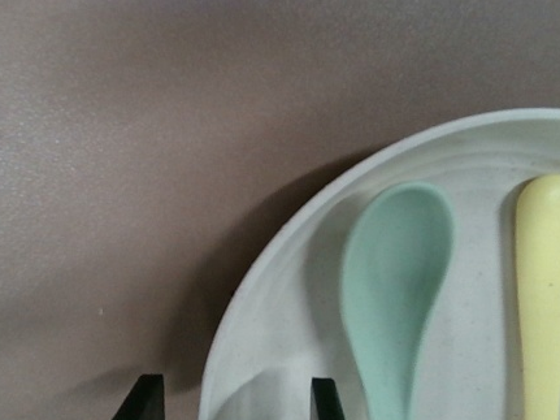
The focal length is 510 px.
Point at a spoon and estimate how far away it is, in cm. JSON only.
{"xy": [398, 246], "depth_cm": 16.2}
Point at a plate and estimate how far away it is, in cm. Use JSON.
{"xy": [280, 337], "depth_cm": 17.4}
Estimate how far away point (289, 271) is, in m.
0.167
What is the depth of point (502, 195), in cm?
17.1
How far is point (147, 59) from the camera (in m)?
0.145
